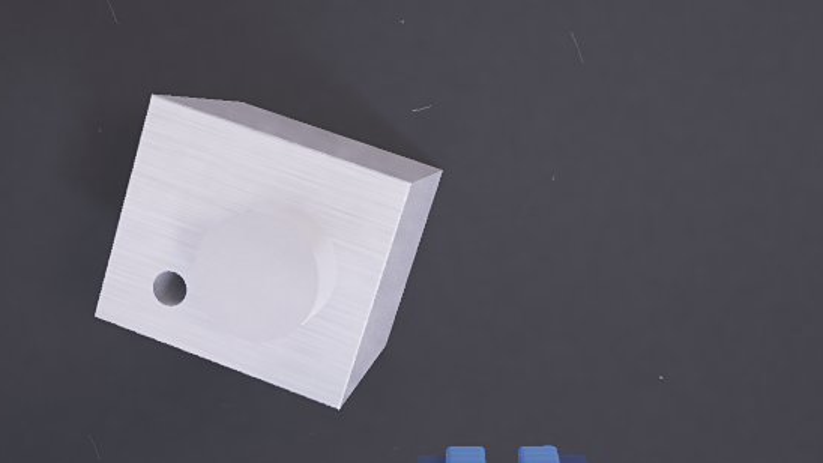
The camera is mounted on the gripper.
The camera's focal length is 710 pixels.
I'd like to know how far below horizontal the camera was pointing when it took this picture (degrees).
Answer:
77
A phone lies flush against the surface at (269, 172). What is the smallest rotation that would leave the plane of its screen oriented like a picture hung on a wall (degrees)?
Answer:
90
